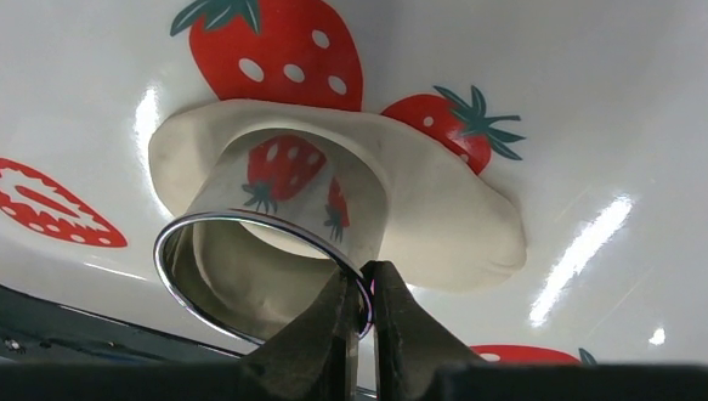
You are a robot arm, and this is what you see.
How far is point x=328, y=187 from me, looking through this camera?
13.8 cm
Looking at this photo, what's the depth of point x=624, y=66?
11.4 cm
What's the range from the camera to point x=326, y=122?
14.5 cm
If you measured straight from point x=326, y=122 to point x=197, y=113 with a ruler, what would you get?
4.0 cm
